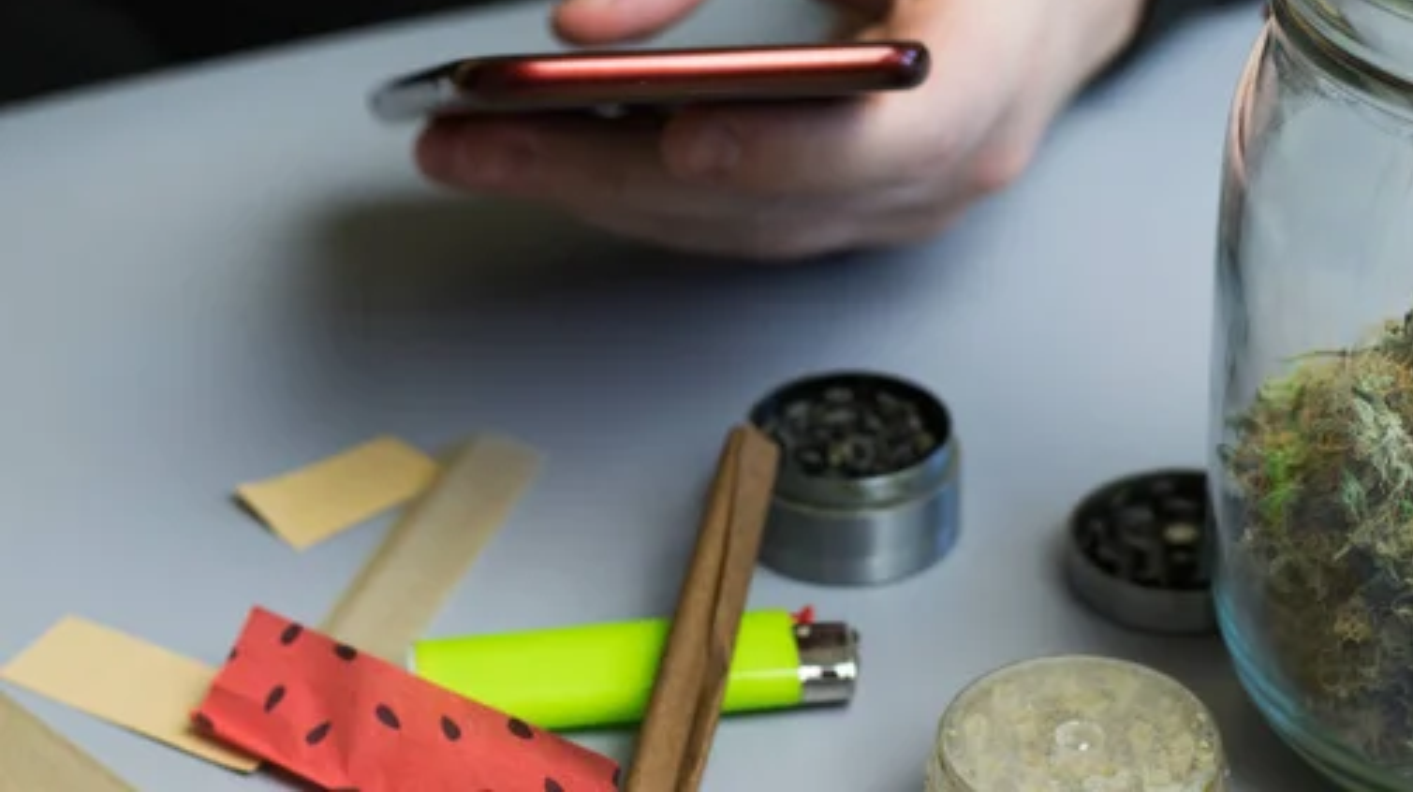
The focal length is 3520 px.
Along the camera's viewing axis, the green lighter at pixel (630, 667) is 69.4 centimetres out.
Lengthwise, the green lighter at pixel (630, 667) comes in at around 8.6 centimetres.
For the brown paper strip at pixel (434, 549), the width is 1.8 centimetres.
